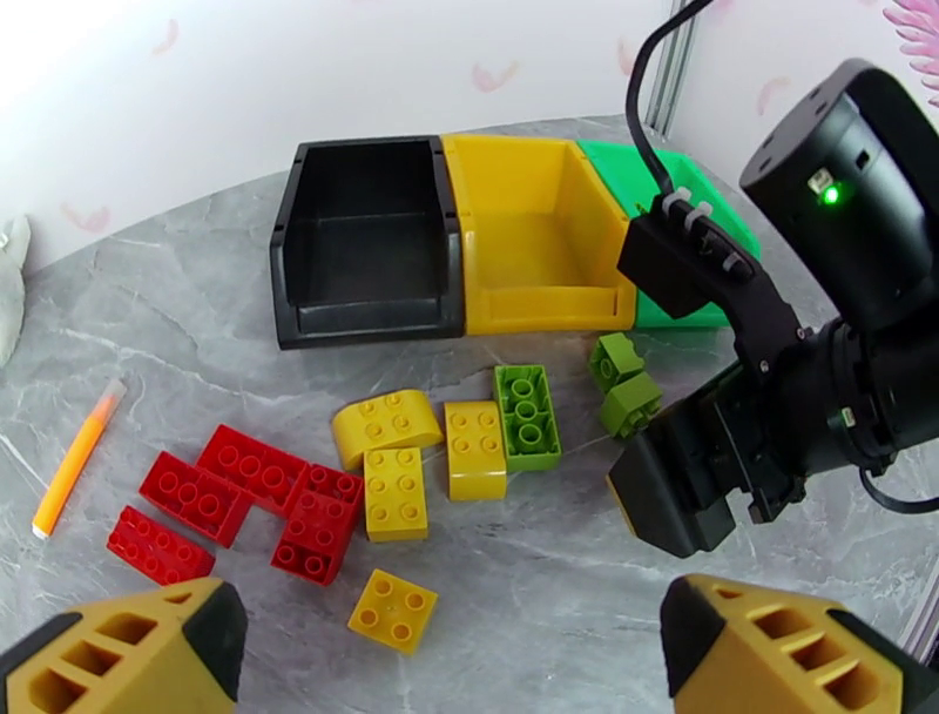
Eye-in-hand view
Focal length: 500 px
The long green lego at 522,395 is smaller than the black bin at 366,254 in real life: true or false?
Answer:
True
Should the robot plan a wider path for the yellow brick at 474,430 than for the black bin at 366,254?
Answer:
No
